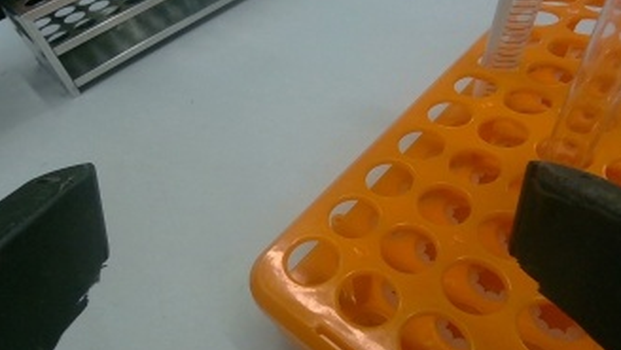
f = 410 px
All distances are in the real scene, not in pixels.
1. Distance from the spot at pixel (x=267, y=70) to the spot at pixel (x=82, y=156)?
~14.8 centimeters
2. Distance from the spot at pixel (x=228, y=16) to the spot at pixel (x=474, y=176)?
~30.5 centimeters
3. Distance from the spot at pixel (x=336, y=0) to the spot at pixel (x=194, y=337)?
~31.2 centimeters
